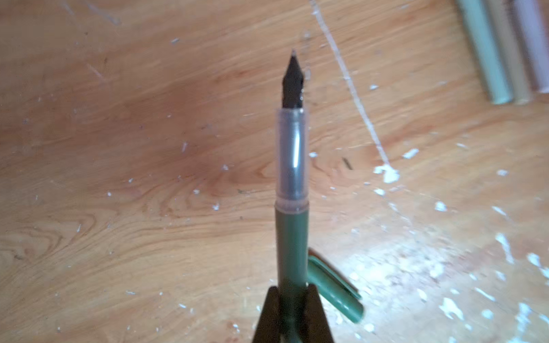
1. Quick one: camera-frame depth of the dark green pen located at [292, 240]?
It's roughly 7.7 centimeters from the lens.
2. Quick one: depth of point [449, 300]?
It's roughly 16.5 centimeters from the lens.
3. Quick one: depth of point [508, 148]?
It's roughly 15.6 centimeters from the lens.
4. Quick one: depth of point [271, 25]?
It's roughly 16.2 centimeters from the lens.
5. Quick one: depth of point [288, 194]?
It's roughly 7.3 centimeters from the lens.
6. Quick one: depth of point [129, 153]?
It's roughly 17.4 centimeters from the lens.
